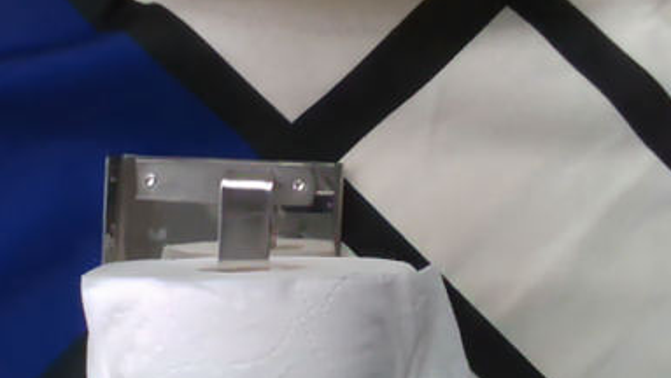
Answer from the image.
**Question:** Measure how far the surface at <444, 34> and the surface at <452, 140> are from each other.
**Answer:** 0.05 m.

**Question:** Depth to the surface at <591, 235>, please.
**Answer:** 0.37 m.

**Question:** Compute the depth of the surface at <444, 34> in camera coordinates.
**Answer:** 0.35 m.

